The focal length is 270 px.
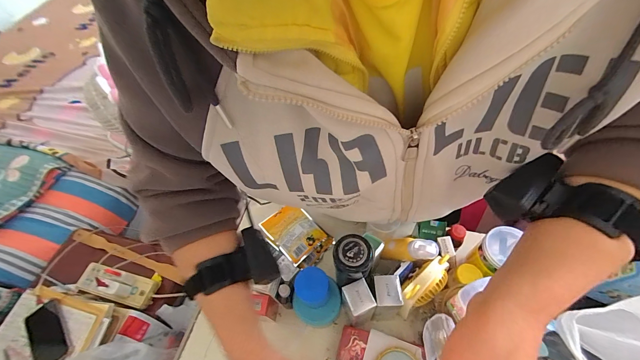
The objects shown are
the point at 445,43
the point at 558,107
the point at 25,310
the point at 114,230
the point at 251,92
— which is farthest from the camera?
the point at 114,230

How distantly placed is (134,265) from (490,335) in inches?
34.27

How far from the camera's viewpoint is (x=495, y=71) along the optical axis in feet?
0.547

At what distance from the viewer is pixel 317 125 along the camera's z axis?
233 millimetres

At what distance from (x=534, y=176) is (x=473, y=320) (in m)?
0.136

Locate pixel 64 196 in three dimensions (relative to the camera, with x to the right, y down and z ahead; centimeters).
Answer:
(-97.4, 6.2, 104.1)

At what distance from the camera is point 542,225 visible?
22.4cm

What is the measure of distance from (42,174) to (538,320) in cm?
144.1

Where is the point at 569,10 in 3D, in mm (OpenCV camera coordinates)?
(132, -90, 144)

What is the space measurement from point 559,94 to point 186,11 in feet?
0.830

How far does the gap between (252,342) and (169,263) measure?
717 mm

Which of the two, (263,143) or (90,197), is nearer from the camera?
(263,143)

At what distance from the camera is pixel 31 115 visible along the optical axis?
1.275m

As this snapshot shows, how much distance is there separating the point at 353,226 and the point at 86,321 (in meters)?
0.694

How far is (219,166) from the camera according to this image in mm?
245

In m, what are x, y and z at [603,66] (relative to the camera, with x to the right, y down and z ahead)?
(0.181, -0.072, 0.174)

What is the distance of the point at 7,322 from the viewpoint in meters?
0.664

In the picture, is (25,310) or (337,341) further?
(25,310)

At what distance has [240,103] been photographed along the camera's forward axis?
20.5cm

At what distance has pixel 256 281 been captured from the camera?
32.1 cm

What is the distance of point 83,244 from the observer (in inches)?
33.78

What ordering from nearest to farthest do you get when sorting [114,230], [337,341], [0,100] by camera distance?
[337,341], [114,230], [0,100]

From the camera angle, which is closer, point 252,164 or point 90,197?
point 252,164
